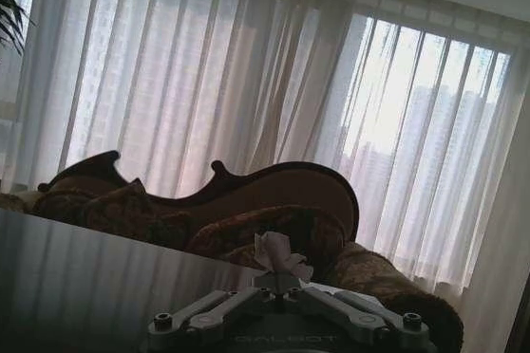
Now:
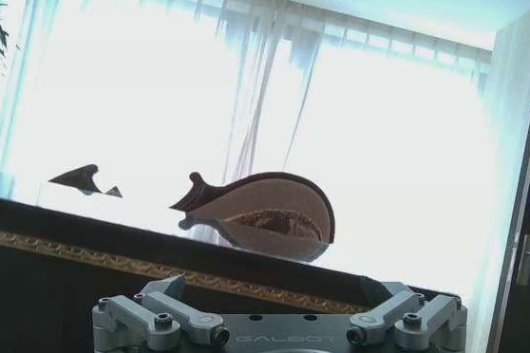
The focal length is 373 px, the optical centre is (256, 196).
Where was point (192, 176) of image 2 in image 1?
[214, 164]
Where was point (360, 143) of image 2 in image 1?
[388, 125]
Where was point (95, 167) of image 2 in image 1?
[116, 153]
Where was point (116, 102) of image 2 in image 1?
[135, 78]
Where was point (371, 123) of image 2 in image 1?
[401, 104]
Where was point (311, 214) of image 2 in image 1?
[335, 211]
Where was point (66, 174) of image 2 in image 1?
[87, 160]
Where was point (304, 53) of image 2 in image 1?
[334, 25]
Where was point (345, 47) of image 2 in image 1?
[378, 18]
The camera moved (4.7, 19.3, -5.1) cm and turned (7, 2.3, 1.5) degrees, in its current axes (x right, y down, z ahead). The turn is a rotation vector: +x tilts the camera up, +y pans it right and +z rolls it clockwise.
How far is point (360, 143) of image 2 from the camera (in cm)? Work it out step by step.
Match in image 1: (388, 125)
Lens distortion: small
Corrected for the turn = (388, 125) rotated by (-7, -2.3, -1.5) degrees = (368, 169)
Disparity in y = 169 - 143 = 26 px
Pixels from centre = 169 - 196 = -27 px
Depth = (focal length × move down - pixels from centre × move ahead) / disparity = (373 × 19.3 - (-27) × (-5.1)) / 26 = (7198.9 - 137.7) / 26 = 7061.2 / 26 = 271.6 cm
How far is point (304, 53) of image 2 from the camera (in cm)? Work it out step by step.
Match in image 1: (334, 25)
Lens distortion: small
Corrected for the turn = (334, 25) rotated by (-7, -2.3, -1.5) degrees = (312, 77)
Disparity in y = 77 - 53 = 24 px
Pixels from centre = 77 - 196 = -119 px
Depth = (focal length × move down - pixels from centre × move ahead) / disparity = (373 × 19.3 - (-119) × (-5.1)) / 24 = (7198.9 - 606.9) / 24 = 6592 / 24 = 274.7 cm
